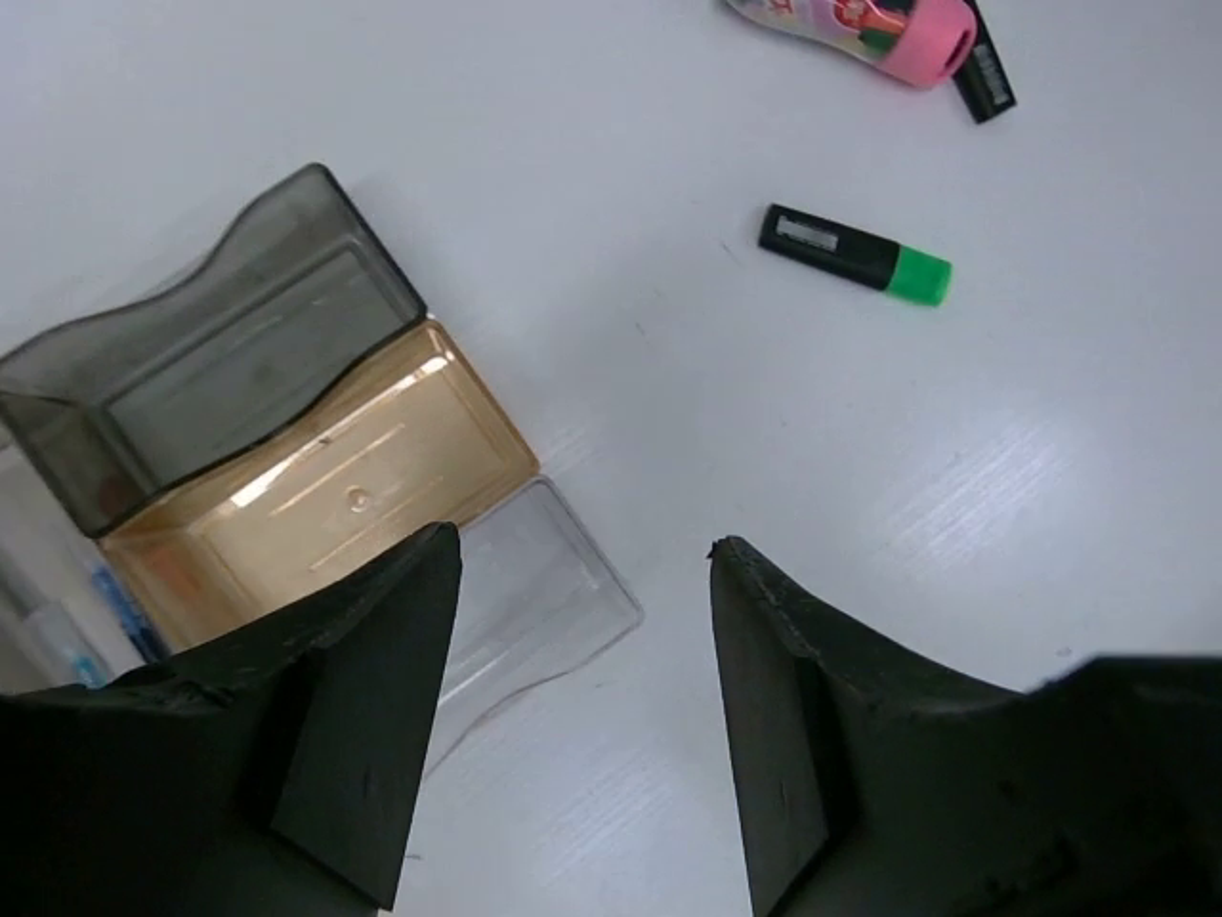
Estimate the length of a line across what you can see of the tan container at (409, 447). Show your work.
True span ≈ 17.4 cm
Edge pixels: (155, 617), (488, 393)
Span in the image = √((488 − 155)² + (617 − 393)²) = 401 px
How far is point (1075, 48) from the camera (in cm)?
42.7
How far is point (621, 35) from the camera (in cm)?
38.8
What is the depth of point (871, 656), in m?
0.085
